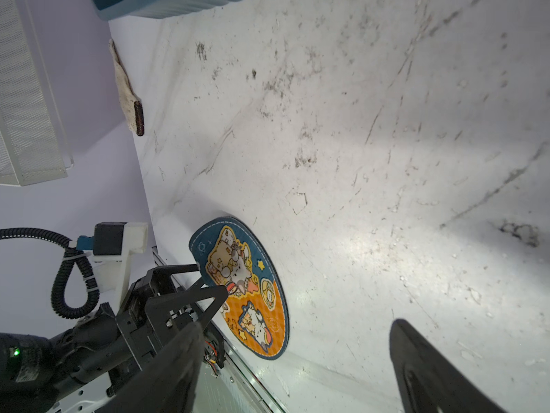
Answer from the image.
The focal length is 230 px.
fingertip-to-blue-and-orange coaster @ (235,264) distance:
21.7 centimeters
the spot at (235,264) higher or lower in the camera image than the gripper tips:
higher
